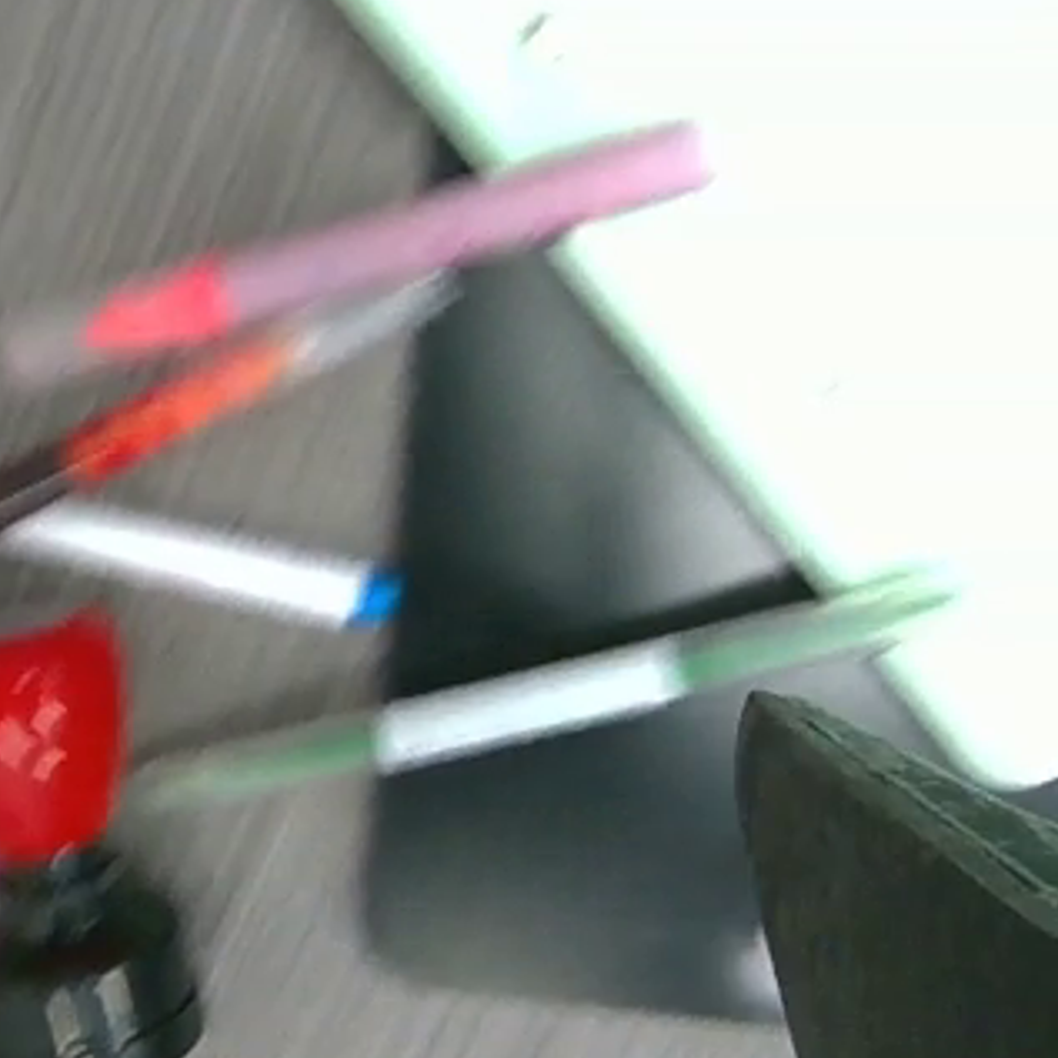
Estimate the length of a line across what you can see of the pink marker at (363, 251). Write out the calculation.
Physical span ≈ 11.2 cm
Opposite edges: (4, 358), (702, 151)
Span in the image = sqrt((702 - 4)^2 + (358 - 151)^2) = 728 px
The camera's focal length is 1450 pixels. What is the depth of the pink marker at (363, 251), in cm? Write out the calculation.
Distance = focal length * physical span / span in the image = 1450 * 11.2 / 728 = 22.3 cm
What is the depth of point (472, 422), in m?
0.24
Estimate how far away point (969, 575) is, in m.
0.23
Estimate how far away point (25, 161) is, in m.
0.23
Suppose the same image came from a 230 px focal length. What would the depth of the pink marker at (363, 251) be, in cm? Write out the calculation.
Distance = focal length * physical span / span in the image = 230 * 11.2 / 728 = 3.5 cm
